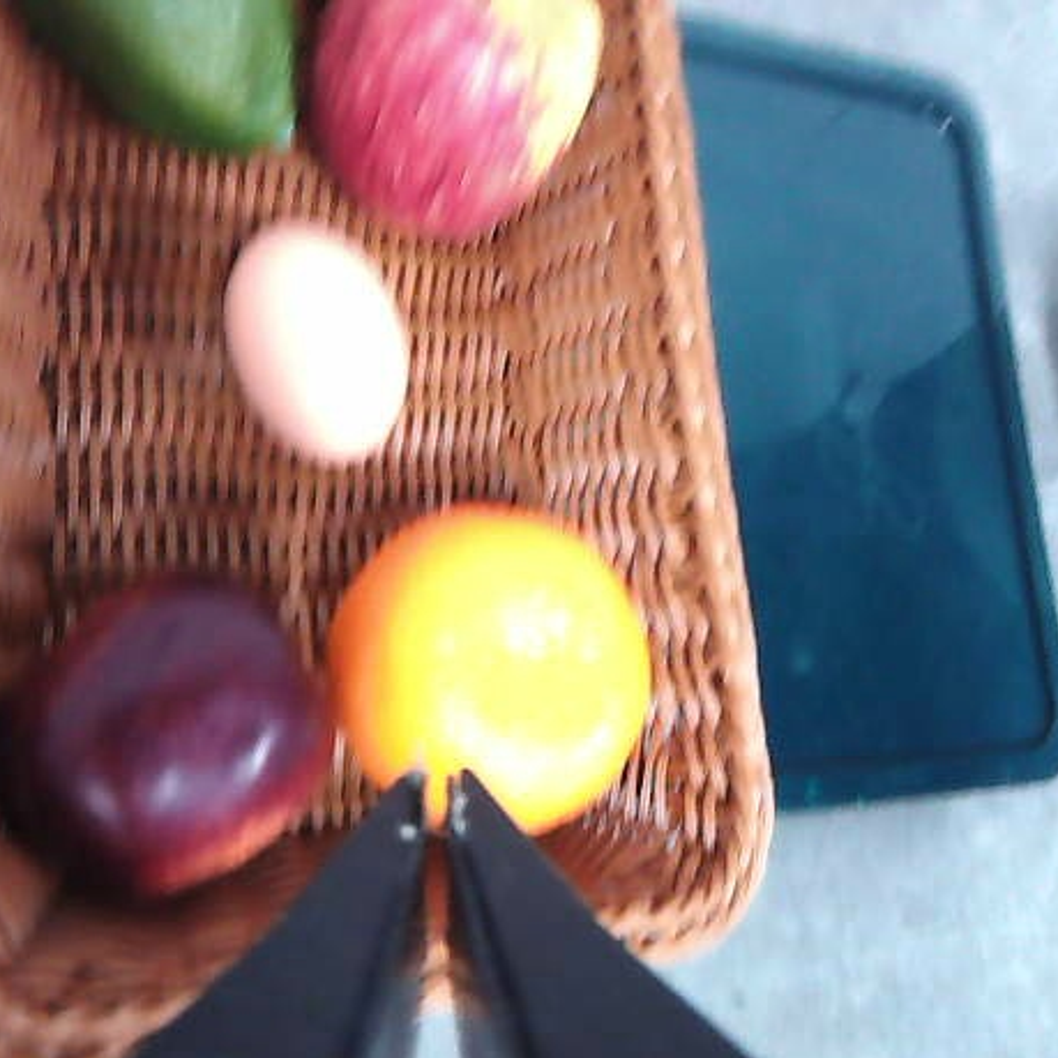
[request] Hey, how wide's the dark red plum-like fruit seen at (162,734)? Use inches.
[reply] 2.5 in
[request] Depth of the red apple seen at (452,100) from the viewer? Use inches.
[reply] 9.8 in
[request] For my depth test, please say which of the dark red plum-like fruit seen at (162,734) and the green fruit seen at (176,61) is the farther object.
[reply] the green fruit
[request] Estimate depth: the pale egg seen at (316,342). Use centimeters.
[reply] 24.9 cm
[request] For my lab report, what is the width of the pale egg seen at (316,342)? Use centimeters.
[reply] 4.3 cm
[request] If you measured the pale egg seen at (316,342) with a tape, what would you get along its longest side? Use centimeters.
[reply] 6.1 cm
